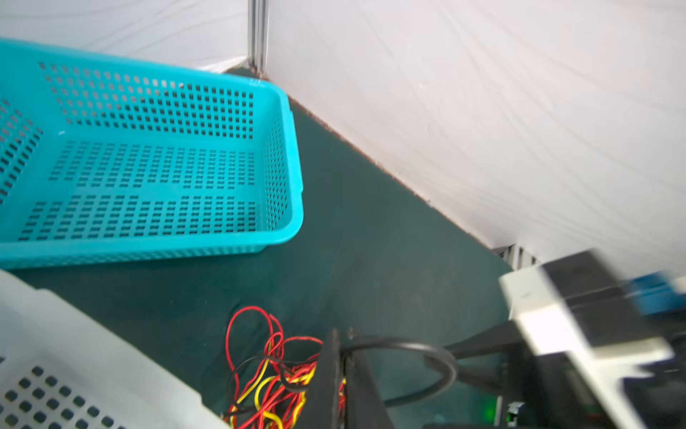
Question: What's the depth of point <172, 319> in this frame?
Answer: Measured from the camera, point <172, 319> is 0.275 m away.

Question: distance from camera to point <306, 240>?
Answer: The camera is separated from point <306, 240> by 0.377 m.

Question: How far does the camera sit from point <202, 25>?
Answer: In this image, the depth of point <202, 25> is roughly 0.466 m.

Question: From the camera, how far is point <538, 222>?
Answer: The camera sees point <538, 222> at a depth of 0.461 m.

